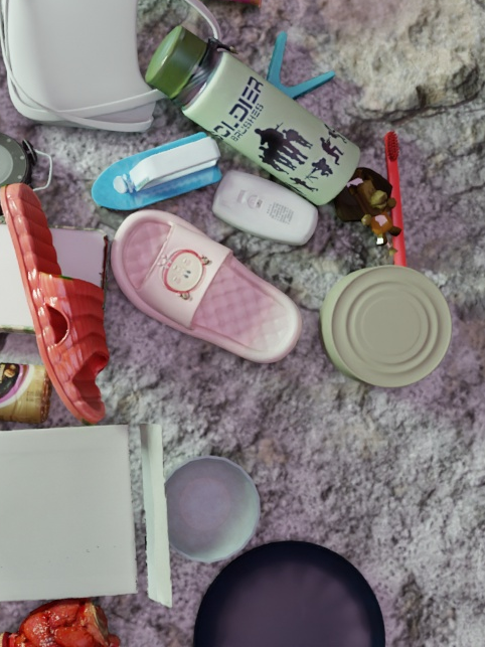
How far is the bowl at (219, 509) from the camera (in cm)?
94.9
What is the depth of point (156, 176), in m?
0.933
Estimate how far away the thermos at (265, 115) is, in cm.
94.4
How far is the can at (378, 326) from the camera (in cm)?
96.0
